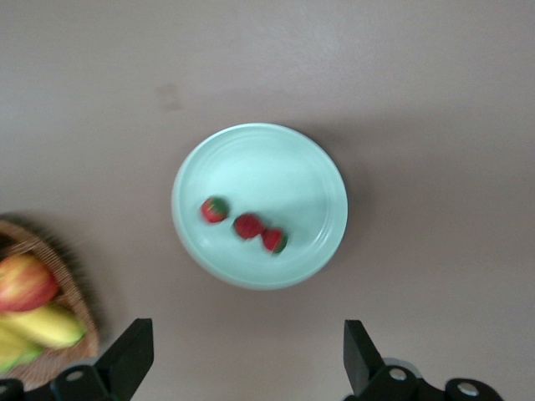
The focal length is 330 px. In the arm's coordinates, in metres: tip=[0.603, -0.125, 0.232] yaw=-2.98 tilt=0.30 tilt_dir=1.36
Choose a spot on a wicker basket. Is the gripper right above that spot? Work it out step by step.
Wicker basket: at (19, 238)
Going straight down, the gripper lands at: (282, 185)
Offset right in the image ≈ -0.328 m
Offset up in the image ≈ -0.062 m
Image right, in the arm's axes = (cos(yaw), sin(yaw)) = (cos(-2.98), sin(-2.98)) = (-0.987, -0.161)
Image up, in the arm's axes = (-sin(yaw), cos(yaw)) = (0.161, -0.987)
Move = offset right × image right + offset up × image up = -0.328 × (-0.987, -0.161) + (-0.062) × (0.161, -0.987) = (0.314, 0.114) m
Goal = tip + move = (0.603, -0.125) + (0.314, 0.114) = (0.917, -0.011) m
Length of the move = √(0.314² + 0.114²) = 0.334 m
Lined up (within 0.02 m)? 0.334 ≥ 0.02, so no
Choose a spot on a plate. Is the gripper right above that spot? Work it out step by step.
Plate: at (272, 173)
Going straight down, the gripper lands at: (282, 185)
Offset right in the image ≈ -0.012 m
Offset up in the image ≈ 0.014 m
Image right, in the arm's axes = (cos(yaw), sin(yaw)) = (cos(-2.98), sin(-2.98)) = (-0.987, -0.161)
Image up, in the arm's axes = (-sin(yaw), cos(yaw)) = (0.161, -0.987)
Move = offset right × image right + offset up × image up = -0.012 × (-0.987, -0.161) + 0.014 × (0.161, -0.987) = (0.014, -0.012) m
Goal = tip + move = (0.603, -0.125) + (0.014, -0.012) = (0.617, -0.137) m
Length of the move = √(0.014² + (-0.012)²) = 0.018 m
Lined up (within 0.02 m)? 0.018 < 0.02, so yes
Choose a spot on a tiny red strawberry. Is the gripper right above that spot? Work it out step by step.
Tiny red strawberry: at (214, 209)
Going straight down, the gripper lands at: (282, 185)
Offset right in the image ≈ -0.079 m
Offset up in the image ≈ -0.025 m
Image right, in the arm's axes = (cos(yaw), sin(yaw)) = (cos(-2.98), sin(-2.98)) = (-0.987, -0.161)
Image up, in the arm's axes = (-sin(yaw), cos(yaw)) = (0.161, -0.987)
Move = offset right × image right + offset up × image up = -0.079 × (-0.987, -0.161) + (-0.025) × (0.161, -0.987) = (0.074, 0.037) m
Goal = tip + move = (0.603, -0.125) + (0.074, 0.037) = (0.677, -0.088) m
Length of the move = √(0.074² + 0.037²) = 0.083 m
Lined up (within 0.02 m)? 0.083 ≥ 0.02, so no
